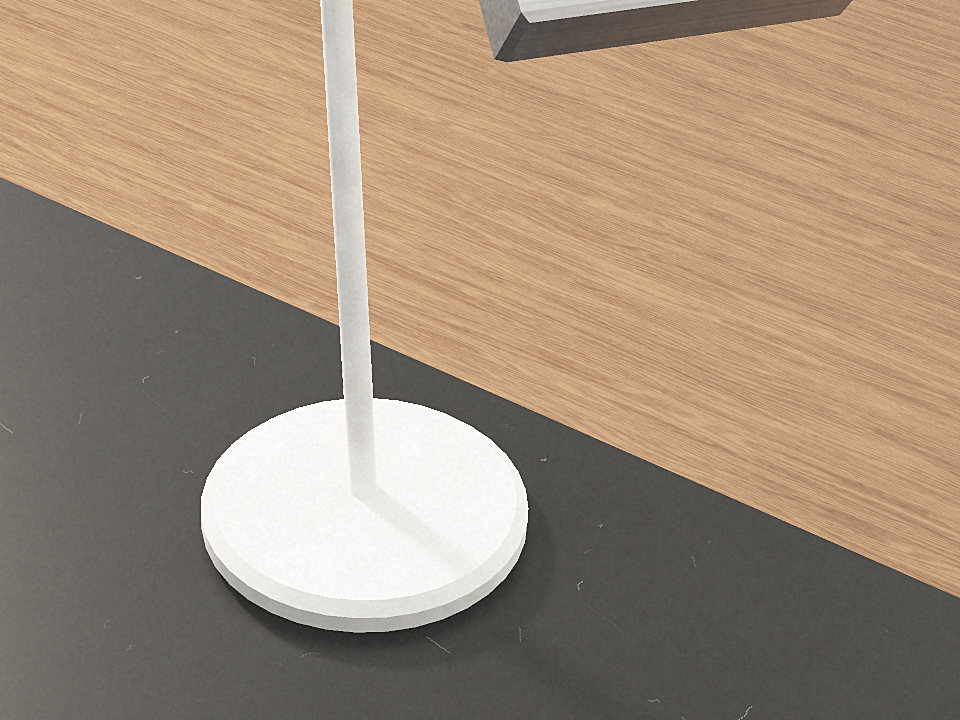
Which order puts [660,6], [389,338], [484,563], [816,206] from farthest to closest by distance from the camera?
[816,206]
[389,338]
[484,563]
[660,6]

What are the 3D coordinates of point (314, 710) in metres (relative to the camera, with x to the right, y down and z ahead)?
(-0.064, 0.136, 0.819)

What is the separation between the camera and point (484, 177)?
104.92 inches

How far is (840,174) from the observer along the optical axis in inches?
106.52

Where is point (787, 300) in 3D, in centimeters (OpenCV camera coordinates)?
(36.0, -7.0, 248.3)

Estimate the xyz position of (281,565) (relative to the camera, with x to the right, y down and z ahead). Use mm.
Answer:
(-80, 83, 856)

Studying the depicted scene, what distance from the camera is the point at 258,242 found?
2.53 meters

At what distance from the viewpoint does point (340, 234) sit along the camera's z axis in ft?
2.74

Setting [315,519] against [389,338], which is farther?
[389,338]

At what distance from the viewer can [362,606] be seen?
842mm

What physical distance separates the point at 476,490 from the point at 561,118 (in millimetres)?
1927

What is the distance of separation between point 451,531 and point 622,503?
87mm

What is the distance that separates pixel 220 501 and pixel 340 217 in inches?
5.43

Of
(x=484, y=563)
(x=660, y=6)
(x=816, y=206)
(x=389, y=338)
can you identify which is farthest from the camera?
(x=816, y=206)

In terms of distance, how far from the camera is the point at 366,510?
88.5 cm

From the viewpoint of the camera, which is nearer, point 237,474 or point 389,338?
point 237,474

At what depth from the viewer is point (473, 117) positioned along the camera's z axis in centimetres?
277.8

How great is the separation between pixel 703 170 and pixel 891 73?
387 millimetres

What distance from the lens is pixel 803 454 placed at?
2.26 metres

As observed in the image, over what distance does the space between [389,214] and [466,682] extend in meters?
1.79

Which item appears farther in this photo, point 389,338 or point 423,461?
point 389,338

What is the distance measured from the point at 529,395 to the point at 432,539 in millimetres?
1452

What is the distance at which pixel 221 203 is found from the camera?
2594 millimetres
